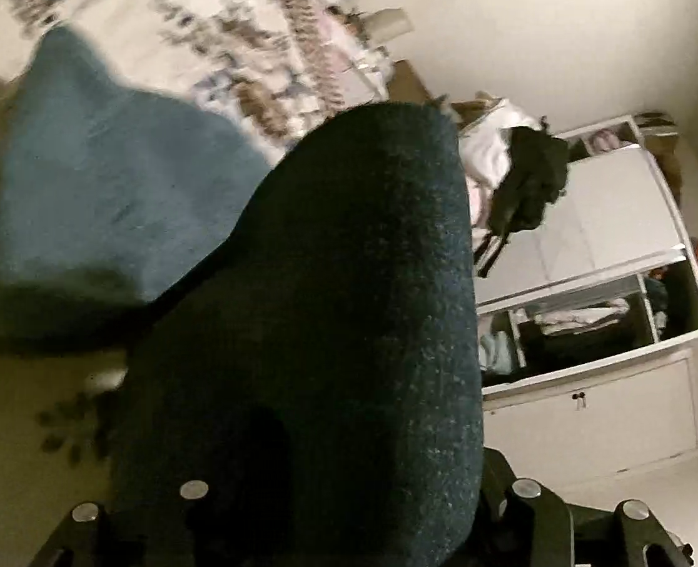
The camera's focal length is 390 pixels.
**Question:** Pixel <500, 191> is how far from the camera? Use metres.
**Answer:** 1.6 meters

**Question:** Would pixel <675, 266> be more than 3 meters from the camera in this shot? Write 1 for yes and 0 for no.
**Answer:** 0

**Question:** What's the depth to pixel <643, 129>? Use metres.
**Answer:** 1.9 meters

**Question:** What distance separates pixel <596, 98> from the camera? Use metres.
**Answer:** 1.9 meters

